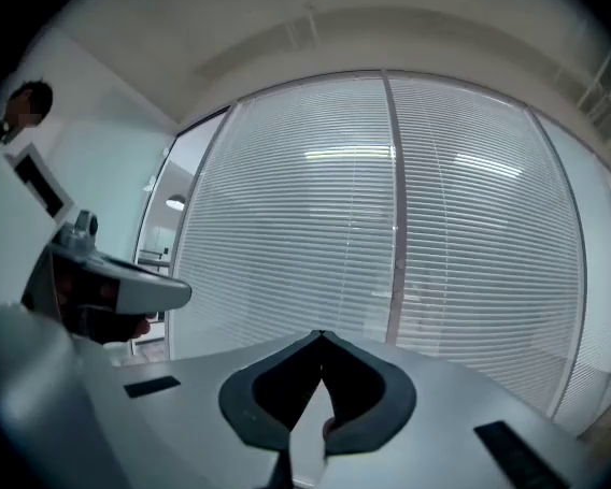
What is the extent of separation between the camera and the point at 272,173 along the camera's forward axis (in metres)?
0.720

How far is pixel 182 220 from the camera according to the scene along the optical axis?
2.722 ft

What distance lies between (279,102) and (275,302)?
1.216 m

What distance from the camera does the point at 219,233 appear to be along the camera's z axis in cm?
73.3

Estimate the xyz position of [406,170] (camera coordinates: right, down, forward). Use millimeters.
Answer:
(377, -288, 522)

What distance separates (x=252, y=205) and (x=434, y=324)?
32.70 inches

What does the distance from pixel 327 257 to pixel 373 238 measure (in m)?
0.170

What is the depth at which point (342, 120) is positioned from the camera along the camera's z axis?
682mm

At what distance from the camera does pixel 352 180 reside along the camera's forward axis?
23.18 inches

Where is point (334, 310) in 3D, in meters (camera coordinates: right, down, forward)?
(0.090, 0.213, 0.496)

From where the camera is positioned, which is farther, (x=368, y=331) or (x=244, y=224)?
(x=244, y=224)

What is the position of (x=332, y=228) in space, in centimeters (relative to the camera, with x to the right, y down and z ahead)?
(9.7, -5.8, 57.0)

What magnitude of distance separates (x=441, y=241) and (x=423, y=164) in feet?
1.031

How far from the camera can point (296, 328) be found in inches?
20.36

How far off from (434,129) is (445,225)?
485 millimetres

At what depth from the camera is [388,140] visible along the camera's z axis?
1.889 feet

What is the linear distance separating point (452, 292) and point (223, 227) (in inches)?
37.53

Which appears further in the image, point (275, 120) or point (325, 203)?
point (275, 120)

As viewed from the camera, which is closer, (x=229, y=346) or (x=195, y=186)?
(x=229, y=346)

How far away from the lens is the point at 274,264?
0.604 metres

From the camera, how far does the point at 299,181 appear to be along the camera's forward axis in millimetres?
662
